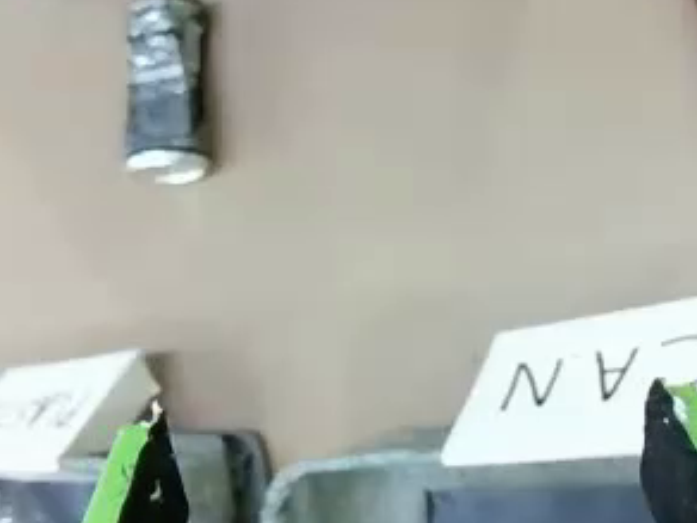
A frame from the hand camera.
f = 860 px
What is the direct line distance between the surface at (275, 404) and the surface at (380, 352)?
Approx. 75 mm
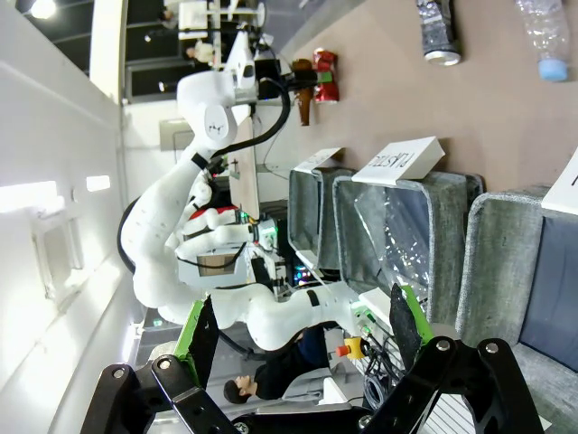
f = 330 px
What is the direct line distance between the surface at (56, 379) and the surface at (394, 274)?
Approx. 2814 mm
